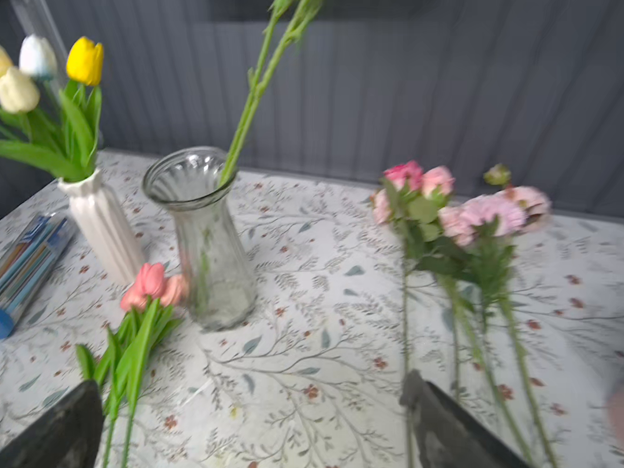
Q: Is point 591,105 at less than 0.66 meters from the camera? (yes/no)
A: yes
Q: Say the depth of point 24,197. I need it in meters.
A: about 0.627 meters
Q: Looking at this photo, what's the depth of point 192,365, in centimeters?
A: about 38.5 centimeters
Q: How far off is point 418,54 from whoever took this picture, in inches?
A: about 19.9 inches
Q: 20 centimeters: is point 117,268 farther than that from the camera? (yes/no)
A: yes
